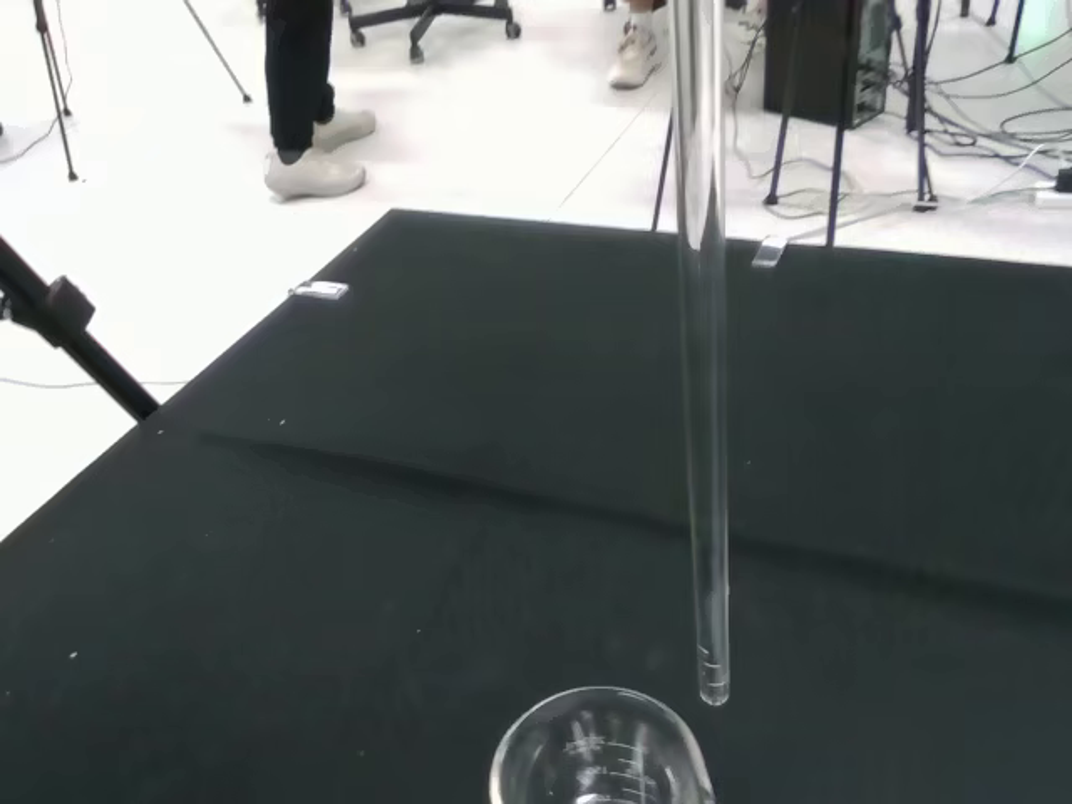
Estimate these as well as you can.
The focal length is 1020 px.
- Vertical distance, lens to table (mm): 386
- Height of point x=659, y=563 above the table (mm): 0
